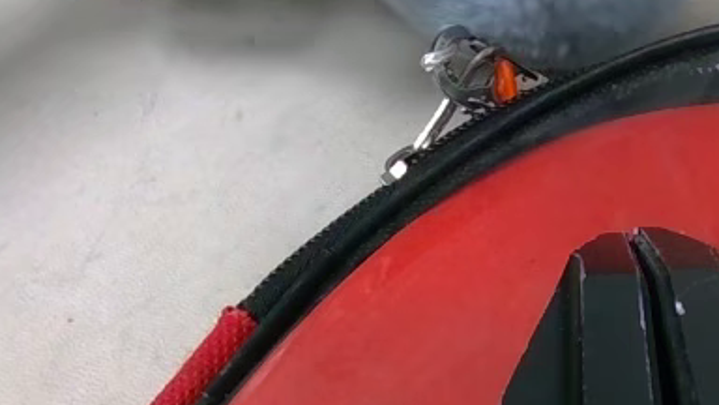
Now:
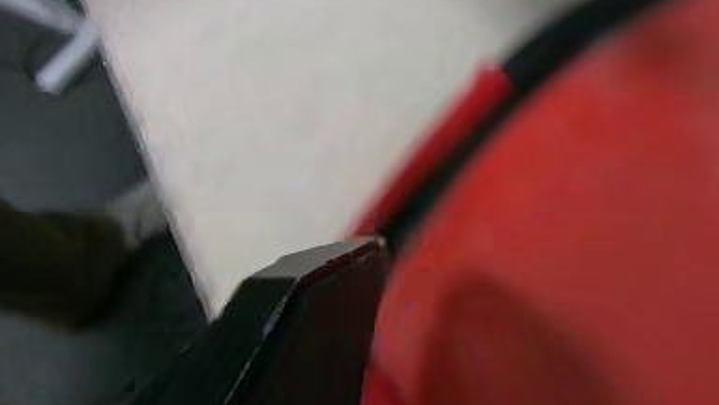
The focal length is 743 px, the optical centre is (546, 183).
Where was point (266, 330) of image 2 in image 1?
on the gripper
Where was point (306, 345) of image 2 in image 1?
on the gripper
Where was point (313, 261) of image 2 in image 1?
on the gripper
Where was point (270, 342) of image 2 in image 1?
on the gripper
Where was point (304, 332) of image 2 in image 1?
on the gripper
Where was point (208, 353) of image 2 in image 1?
on the gripper
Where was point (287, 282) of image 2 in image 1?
on the gripper
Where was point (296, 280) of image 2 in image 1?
on the gripper
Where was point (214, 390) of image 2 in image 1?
on the gripper
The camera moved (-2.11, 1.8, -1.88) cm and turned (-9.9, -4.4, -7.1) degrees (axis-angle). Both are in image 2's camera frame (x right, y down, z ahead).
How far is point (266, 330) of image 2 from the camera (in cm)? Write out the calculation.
Same point in image 1: it moves with the camera, so can't triangulate
Depth by eye ~ 6.9 cm
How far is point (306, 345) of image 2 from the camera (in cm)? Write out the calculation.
Same point in image 1: it moves with the camera, so can't triangulate
Depth by eye ~ 7.4 cm
